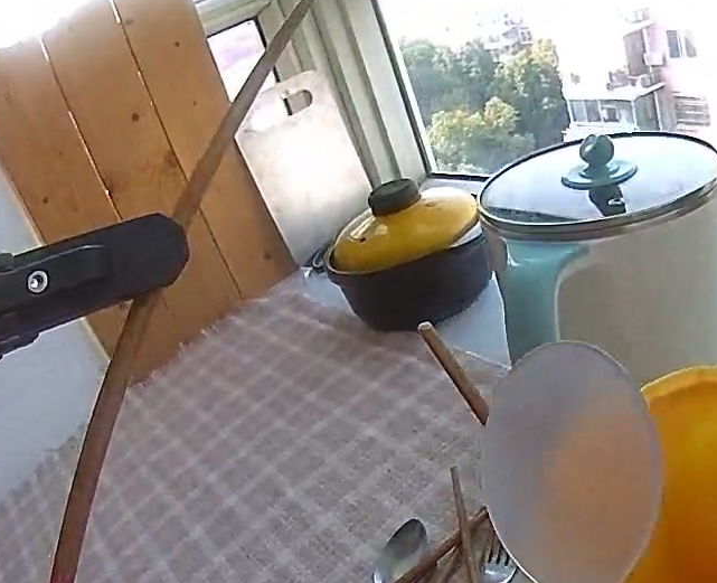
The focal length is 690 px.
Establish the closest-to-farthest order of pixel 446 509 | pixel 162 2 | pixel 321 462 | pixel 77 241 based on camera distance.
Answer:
pixel 77 241
pixel 446 509
pixel 321 462
pixel 162 2

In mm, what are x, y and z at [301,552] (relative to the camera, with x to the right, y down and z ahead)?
(-45, 175, 452)

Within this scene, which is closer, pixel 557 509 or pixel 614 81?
pixel 557 509

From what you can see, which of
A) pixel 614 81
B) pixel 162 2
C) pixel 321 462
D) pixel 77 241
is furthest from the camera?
pixel 162 2

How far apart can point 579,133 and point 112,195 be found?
0.531m

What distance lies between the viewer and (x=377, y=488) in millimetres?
476

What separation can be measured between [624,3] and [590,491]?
1.940ft

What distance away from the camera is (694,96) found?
0.568m

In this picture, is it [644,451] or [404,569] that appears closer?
[644,451]

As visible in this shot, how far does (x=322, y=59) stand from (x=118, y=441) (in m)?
0.534

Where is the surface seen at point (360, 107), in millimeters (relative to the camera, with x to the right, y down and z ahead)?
(-8, -249, 918)

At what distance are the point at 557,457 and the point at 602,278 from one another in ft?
0.917

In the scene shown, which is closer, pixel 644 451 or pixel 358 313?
pixel 644 451

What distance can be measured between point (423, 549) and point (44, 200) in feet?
1.975

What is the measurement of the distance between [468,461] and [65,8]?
67.7 cm

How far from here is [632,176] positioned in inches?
16.46

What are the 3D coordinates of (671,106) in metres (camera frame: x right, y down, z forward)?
(0.280, -0.190, 0.596)

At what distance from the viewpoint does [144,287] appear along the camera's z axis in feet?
0.547

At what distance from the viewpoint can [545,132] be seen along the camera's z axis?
760 millimetres

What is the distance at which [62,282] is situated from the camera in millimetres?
152

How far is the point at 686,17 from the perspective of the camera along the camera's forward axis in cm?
53.2

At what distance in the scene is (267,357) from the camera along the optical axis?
0.730 meters

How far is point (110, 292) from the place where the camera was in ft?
0.531
